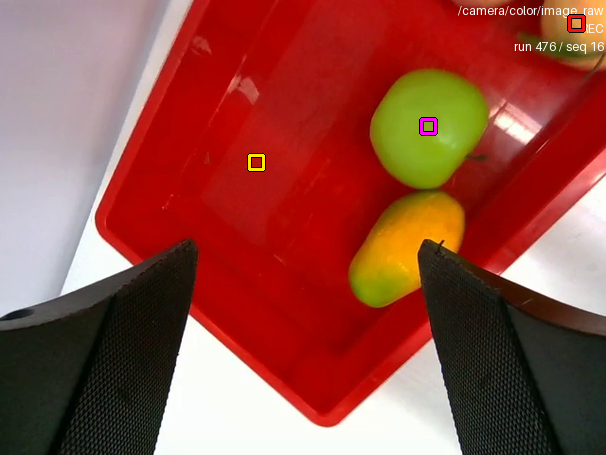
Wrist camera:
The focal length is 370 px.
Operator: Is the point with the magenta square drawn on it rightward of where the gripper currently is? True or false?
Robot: True
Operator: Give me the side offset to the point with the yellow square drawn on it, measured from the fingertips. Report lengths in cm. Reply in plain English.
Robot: Measured sideways from the fingers, the position of the point with the yellow square drawn on it is 4.7 cm left.
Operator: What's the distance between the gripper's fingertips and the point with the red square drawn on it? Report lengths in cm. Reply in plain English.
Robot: Right now, the point with the red square drawn on it is 21.6 cm from the gripper tips.
